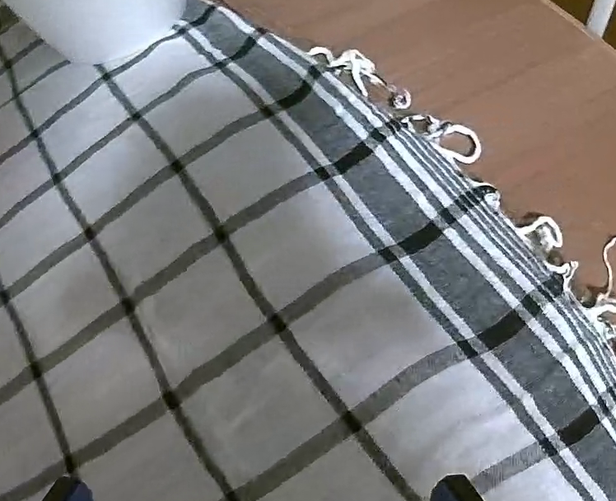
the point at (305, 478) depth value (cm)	19
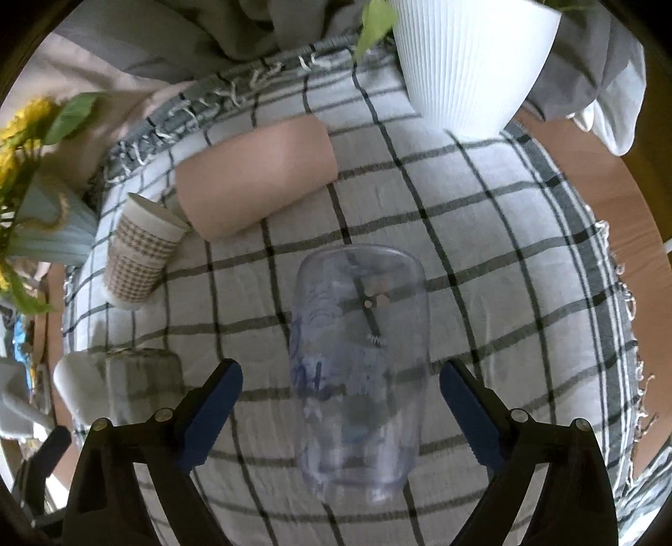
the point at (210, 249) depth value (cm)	20
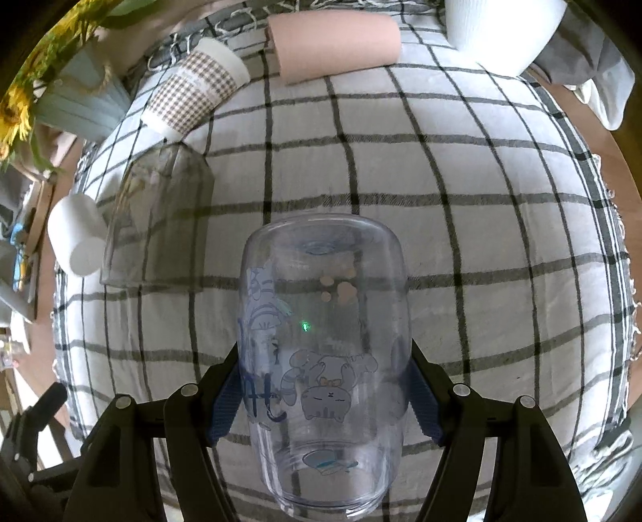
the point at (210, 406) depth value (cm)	7
